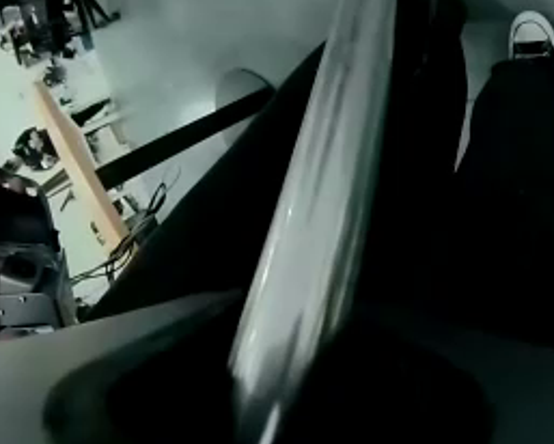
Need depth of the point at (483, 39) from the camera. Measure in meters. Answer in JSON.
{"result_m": 0.604}
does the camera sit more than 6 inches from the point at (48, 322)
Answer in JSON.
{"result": true}
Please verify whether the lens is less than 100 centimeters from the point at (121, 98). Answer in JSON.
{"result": false}
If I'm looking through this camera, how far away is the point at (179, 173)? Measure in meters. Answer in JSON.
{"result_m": 2.812}
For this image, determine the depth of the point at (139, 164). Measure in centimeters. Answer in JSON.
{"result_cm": 98.0}
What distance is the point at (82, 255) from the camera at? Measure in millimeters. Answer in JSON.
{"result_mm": 6365}
